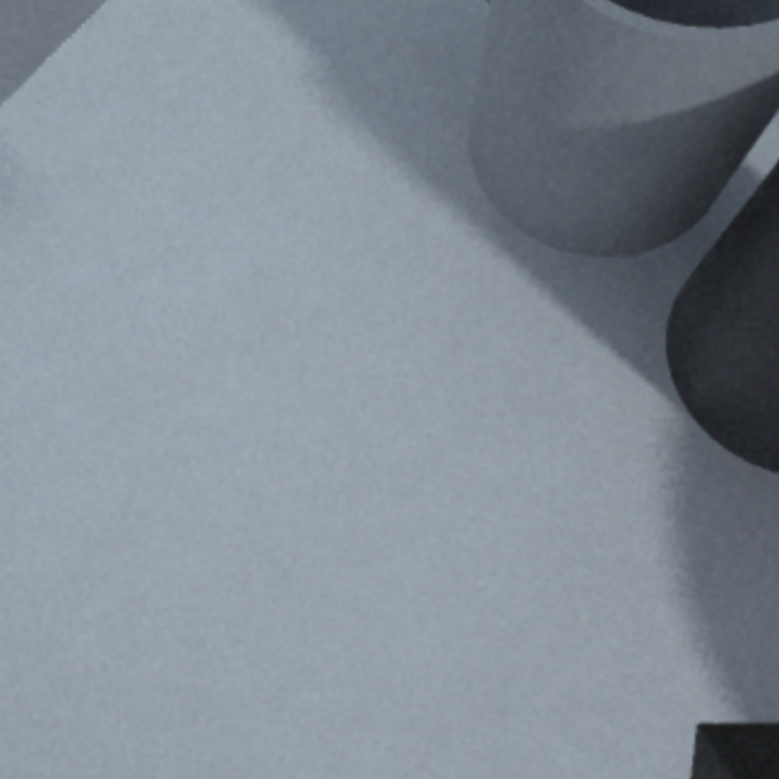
Q: How far left/right must the TCP travel to sit in line with the spot at column 215, row 212? Use a full sentence.
A: To line the gripper up with the spot at column 215, row 212, it needs to move 2.0 centimetres left.
Q: What is the depth gap between the gripper fingertips and the spot at column 145, row 580, along the approach direction only? Use a full sentence.
A: The remaining forward travel before the fingers are even with the spot at column 145, row 580 is 13.8 centimetres.
Q: Is the spot at column 647, row 385 located at the right of the gripper, in this picture? Write 1 for yes and 0 for no.
A: 1
Q: After a 36 centimetres push forward along its pointing axis, is the end effector still shy of the spot at column 647, row 385? Write 1 for yes and 0 for no.
A: 0
Q: How far sideways must you move the gripper to be aligned with the spot at column 145, row 580? Use a full sentence.
A: With respect to the gripper tips, the lateral displacement of the spot at column 145, row 580 is 3.6 centimetres left.
